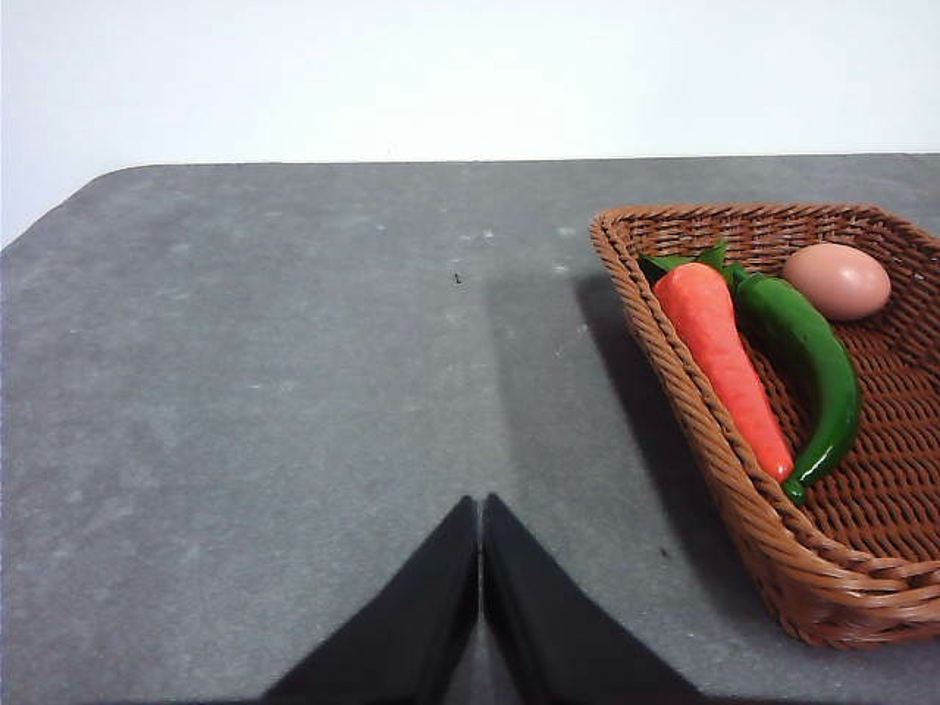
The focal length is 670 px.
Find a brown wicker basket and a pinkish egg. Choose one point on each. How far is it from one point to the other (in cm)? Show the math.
Brown wicker basket: at (843, 566), depth ≈ 18.6 cm
Pinkish egg: at (840, 278), depth ≈ 38.8 cm
Gap in the image plane ≈ 14.8 cm
Depth gap = 38.8 − 18.6 = 20.2 cm
Straight-line distance = √(gap in the image plane² + depth gap²) = √(14.8² + 20.2²) = 25.0 cm
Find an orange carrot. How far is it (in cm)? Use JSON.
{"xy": [693, 294], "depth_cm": 34.7}
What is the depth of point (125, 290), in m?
0.459
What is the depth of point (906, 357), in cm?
37.2
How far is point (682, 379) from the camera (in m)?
0.265
